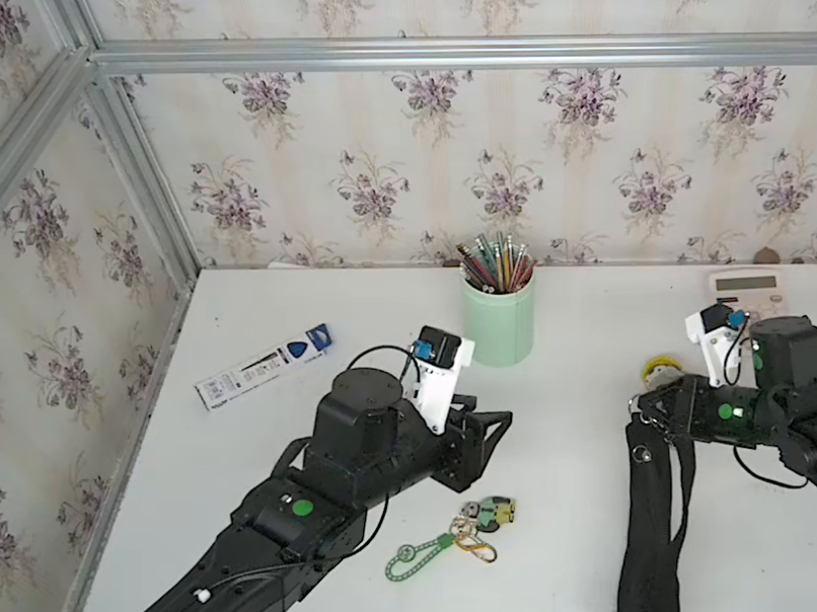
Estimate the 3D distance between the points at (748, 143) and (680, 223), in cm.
16.8
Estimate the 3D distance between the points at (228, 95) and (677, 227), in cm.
71.6
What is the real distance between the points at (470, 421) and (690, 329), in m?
0.274
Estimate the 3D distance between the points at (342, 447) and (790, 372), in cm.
39.8
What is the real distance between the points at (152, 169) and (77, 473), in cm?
44.7
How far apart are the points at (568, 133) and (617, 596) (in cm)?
65.1
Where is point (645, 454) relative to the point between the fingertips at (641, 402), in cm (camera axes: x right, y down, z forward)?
0.1, 5.6, -2.2
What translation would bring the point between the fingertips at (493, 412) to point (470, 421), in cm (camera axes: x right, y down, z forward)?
-1.8, -0.1, -8.2
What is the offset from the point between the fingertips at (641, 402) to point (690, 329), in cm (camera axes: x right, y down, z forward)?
4.7, -8.4, -4.4
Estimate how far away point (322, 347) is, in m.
1.115
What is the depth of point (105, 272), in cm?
104.5
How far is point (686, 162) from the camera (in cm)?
114.1
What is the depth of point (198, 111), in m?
1.068
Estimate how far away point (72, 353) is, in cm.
96.6
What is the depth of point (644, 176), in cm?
115.9
